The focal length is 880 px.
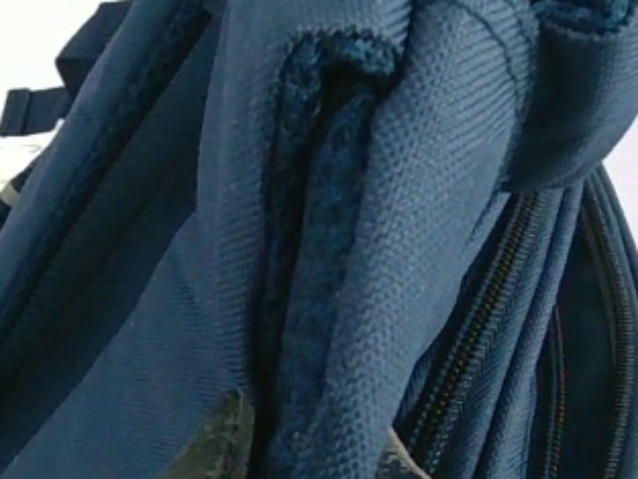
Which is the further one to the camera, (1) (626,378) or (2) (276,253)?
(1) (626,378)

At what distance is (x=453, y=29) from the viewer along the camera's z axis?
0.100m

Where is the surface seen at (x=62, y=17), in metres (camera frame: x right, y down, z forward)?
(-0.175, -0.150, 0.607)

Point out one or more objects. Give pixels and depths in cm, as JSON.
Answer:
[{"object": "padded strap", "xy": [325, 357], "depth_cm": 9.7}]

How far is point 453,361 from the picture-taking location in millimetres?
150

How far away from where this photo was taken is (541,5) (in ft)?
0.359

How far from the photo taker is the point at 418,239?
0.325 feet

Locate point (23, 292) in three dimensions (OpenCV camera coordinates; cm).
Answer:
(-6.5, 1.2, 19.2)

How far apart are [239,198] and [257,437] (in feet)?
0.093

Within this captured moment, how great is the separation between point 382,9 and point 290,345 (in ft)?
0.126

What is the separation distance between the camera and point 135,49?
153mm

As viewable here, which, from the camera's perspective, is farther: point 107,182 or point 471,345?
point 107,182

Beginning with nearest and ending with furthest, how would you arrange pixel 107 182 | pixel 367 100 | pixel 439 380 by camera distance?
1. pixel 367 100
2. pixel 439 380
3. pixel 107 182

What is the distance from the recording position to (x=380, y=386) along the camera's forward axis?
0.096 m

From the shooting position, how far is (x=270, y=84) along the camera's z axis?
100mm

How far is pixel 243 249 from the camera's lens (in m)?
0.106

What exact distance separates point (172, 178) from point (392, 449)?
0.269 feet
